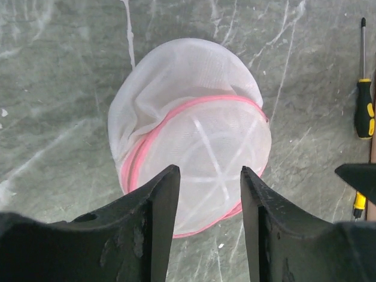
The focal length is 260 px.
Operator: Give me the side offset to the yellow-black screwdriver located at (363, 108), measured from the fingertips.
[a] 10 inches right
[b] 10 inches left
Robot: a
Operator: What depth does the camera see the yellow-black screwdriver located at (363, 108) at?
[a] 9 inches
[b] 31 inches
[c] 17 inches
Robot: c
